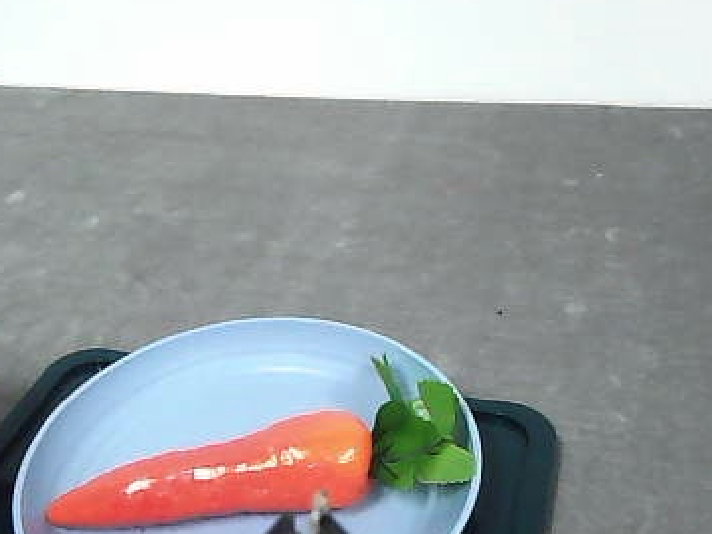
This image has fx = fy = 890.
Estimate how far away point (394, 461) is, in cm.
37.2
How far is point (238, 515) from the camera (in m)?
0.386
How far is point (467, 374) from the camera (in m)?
0.462
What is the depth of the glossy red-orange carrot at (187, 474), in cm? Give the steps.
True size ≈ 12.5 cm
Endpoints: (75, 487), (370, 454)
Apparent size = √((370 - 75)² + (487 - 454)²) = 297 px
Depth = focal length · true size / apparent size = 890 · 12.5 / 297 = 37.5 cm
